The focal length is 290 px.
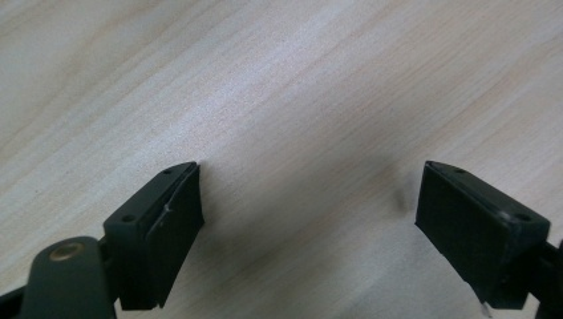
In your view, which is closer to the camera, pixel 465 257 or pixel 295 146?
pixel 465 257

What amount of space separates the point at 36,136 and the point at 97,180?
0.03m

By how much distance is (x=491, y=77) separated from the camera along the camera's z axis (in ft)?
0.36

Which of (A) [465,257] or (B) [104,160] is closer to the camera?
(A) [465,257]

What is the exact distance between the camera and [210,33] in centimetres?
10.1

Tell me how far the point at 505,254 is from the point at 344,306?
0.206ft

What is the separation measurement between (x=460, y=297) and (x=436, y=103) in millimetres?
75

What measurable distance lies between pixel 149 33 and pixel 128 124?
3.2 cm

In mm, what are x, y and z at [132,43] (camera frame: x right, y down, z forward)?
(-52, -40, 99)

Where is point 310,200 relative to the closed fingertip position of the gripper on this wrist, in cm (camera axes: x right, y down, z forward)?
(0.1, 0.7, -0.8)

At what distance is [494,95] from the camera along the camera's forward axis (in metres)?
0.11

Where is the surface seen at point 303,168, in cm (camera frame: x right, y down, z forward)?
(0.8, 0.3, 10.5)

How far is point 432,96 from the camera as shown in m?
0.11

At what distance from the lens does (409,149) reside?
108 mm

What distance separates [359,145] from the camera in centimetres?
10.6

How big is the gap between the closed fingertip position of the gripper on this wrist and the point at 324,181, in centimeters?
1.0

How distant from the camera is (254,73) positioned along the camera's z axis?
0.337 ft

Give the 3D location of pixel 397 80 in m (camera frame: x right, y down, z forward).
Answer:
(0.043, -0.029, 0.107)

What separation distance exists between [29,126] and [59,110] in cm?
1.1

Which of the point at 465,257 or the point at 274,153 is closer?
the point at 465,257

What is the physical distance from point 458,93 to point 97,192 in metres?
0.14

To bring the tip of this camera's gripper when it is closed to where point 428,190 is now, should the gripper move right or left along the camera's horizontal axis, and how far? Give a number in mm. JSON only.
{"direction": "right", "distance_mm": 34}

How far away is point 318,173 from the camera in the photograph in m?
0.10

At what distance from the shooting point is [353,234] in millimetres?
107

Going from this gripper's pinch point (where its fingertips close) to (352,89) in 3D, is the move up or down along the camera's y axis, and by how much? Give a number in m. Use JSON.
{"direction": "up", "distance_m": 0.033}
